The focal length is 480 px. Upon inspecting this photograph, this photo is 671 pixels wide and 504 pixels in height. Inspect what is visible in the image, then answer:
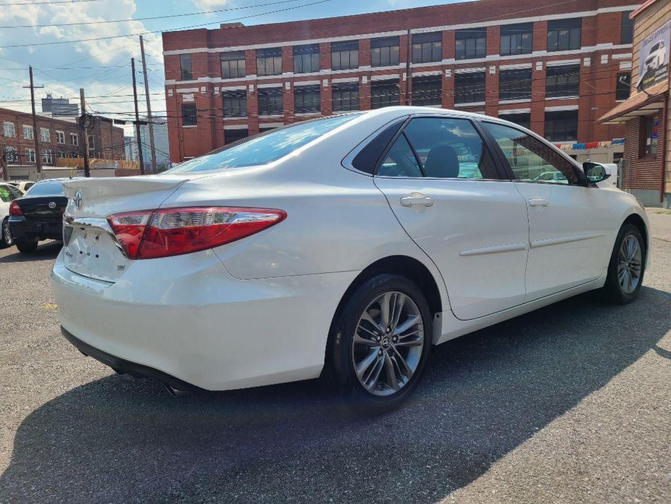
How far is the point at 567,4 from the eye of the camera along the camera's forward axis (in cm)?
3912

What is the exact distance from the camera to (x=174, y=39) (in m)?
46.7

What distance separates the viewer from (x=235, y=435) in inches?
95.4

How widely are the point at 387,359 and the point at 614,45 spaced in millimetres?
45457

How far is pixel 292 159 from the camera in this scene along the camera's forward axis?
239 centimetres

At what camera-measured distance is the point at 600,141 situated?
3947 cm

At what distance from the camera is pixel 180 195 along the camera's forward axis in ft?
6.76

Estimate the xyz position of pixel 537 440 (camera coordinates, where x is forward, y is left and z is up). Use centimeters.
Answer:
(233, -98, -91)

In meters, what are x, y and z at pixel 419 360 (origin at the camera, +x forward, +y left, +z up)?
(2.72, -0.47, -0.61)

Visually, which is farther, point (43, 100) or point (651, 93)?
point (43, 100)

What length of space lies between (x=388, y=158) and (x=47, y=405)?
7.99ft

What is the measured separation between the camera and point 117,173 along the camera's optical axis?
170 ft

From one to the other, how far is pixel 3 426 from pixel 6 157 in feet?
213

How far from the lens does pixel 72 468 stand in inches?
85.6

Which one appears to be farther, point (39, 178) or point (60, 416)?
point (39, 178)

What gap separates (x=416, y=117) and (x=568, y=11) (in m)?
44.8

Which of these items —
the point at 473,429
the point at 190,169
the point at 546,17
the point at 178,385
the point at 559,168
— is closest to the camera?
the point at 178,385

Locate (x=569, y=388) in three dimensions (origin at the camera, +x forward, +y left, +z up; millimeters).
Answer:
(2887, -1404, -816)

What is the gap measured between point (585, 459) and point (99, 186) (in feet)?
8.65

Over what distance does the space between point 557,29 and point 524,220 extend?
44262 millimetres

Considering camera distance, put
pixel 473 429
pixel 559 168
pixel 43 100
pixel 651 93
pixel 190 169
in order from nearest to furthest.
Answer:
pixel 473 429
pixel 190 169
pixel 559 168
pixel 651 93
pixel 43 100

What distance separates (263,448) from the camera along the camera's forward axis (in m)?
2.30
